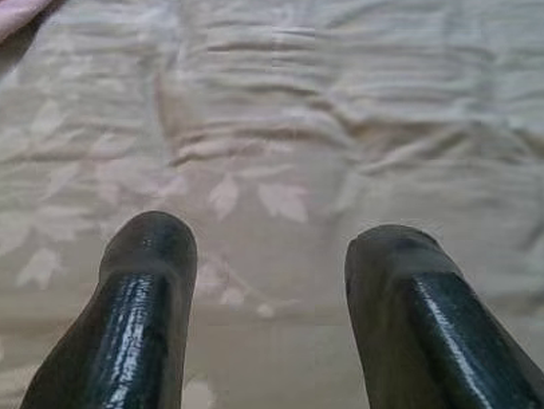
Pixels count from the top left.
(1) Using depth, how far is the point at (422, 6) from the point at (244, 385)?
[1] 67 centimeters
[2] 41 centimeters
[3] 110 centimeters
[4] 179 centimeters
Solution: 2
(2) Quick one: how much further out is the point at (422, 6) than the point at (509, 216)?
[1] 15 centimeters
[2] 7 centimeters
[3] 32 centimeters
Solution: 1
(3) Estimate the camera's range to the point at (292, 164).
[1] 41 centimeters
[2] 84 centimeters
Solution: 1
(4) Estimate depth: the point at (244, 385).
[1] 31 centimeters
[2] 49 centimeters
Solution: 1
